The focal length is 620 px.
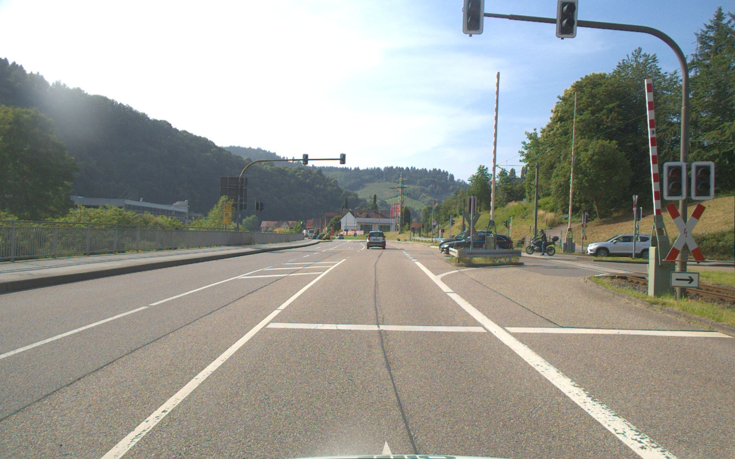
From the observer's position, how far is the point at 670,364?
7.21 m

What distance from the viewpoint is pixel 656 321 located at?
35.5 feet

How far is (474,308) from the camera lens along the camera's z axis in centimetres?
1213

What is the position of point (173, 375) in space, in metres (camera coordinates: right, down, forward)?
(-2.04, 1.45, 6.29)

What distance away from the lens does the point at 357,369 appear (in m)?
6.67

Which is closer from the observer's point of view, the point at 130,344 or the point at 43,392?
the point at 43,392

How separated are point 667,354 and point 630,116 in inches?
2786

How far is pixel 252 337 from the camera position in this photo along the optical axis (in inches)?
336

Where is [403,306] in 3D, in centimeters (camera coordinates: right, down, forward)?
(59, 153, 1226)

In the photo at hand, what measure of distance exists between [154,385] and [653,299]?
34.9 ft

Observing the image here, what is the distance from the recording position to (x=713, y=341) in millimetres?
8809

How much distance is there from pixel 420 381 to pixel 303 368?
1345 mm

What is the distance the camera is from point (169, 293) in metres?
14.0

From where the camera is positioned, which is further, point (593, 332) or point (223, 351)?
point (593, 332)

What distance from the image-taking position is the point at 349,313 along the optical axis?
11187 mm

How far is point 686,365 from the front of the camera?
7.16 metres

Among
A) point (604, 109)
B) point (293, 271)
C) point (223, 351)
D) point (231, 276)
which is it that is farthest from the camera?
point (604, 109)

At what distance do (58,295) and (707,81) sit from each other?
219 feet

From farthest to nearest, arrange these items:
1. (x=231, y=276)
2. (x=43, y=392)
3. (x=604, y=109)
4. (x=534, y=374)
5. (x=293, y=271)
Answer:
(x=604, y=109) → (x=293, y=271) → (x=231, y=276) → (x=534, y=374) → (x=43, y=392)

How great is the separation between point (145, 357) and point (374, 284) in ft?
34.3

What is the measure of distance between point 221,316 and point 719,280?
753 inches

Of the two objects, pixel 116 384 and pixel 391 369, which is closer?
pixel 116 384

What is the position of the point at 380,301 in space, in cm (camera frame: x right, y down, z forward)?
(15, 154, 1321)
